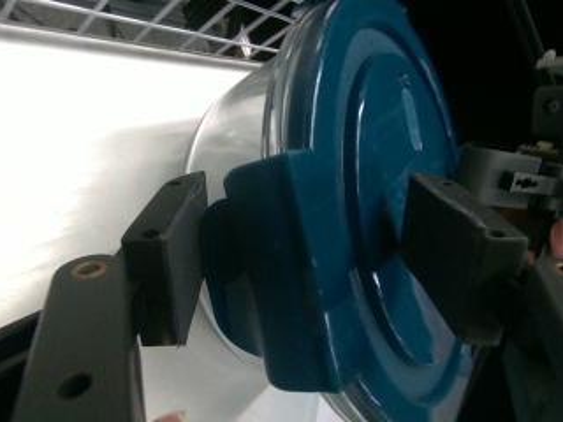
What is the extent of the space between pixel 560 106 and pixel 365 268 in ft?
0.663

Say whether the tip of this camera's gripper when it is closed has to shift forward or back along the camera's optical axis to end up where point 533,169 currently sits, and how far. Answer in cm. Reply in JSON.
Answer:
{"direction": "forward", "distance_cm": 5.3}

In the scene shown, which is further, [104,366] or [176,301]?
[176,301]

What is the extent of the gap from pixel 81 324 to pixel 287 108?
6.8 centimetres

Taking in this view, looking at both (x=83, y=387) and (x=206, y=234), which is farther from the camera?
(x=206, y=234)

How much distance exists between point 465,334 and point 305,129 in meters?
0.059

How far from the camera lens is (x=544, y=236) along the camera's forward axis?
8.09 inches

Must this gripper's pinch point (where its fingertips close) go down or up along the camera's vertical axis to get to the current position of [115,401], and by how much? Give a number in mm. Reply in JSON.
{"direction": "down", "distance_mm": 17}

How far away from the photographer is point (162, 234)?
7.3 centimetres

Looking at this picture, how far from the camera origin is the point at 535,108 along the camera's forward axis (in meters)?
0.237

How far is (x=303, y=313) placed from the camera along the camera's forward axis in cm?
8.5

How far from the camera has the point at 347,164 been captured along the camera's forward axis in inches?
4.08

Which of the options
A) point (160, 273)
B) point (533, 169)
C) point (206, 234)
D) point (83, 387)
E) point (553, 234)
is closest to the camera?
point (83, 387)

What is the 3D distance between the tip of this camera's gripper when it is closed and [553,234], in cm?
16.0

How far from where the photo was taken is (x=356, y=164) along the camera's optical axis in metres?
0.103

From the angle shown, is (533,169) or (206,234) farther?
(533,169)

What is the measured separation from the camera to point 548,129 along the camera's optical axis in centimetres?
23.1

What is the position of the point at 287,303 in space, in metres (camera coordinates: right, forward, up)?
(0.001, 0.085, -0.021)

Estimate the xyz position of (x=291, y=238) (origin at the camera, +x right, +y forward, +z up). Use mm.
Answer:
(2, 82, -6)

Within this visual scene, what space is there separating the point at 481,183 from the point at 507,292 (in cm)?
9.2

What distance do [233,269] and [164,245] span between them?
2.8 cm

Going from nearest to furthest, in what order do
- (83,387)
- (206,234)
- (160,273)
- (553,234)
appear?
(83,387) → (160,273) → (206,234) → (553,234)

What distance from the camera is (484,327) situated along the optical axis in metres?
0.081

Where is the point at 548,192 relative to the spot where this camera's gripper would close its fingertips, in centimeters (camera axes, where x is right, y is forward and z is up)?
(10.8, 5.5, 1.5)

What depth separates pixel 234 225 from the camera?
91 millimetres

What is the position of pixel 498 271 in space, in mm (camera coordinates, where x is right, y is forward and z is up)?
(44, 77, -12)
